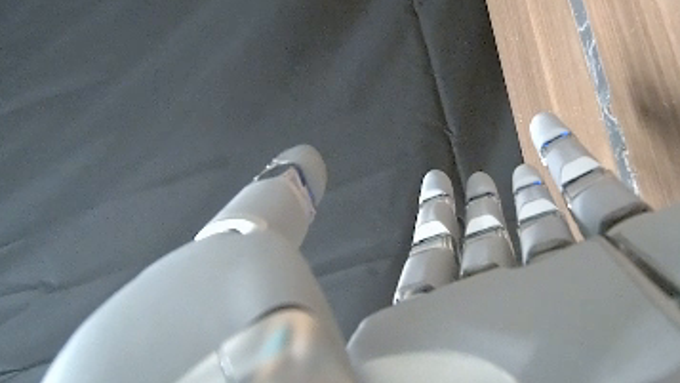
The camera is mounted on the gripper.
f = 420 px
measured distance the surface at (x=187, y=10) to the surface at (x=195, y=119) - 17 cm
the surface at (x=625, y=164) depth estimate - 21 cm
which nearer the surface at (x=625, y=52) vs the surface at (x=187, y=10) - the surface at (x=625, y=52)
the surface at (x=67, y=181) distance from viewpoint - 68 cm
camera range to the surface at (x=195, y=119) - 64 cm
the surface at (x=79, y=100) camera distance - 71 cm
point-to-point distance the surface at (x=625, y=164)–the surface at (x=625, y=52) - 6 cm
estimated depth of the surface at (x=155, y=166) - 64 cm
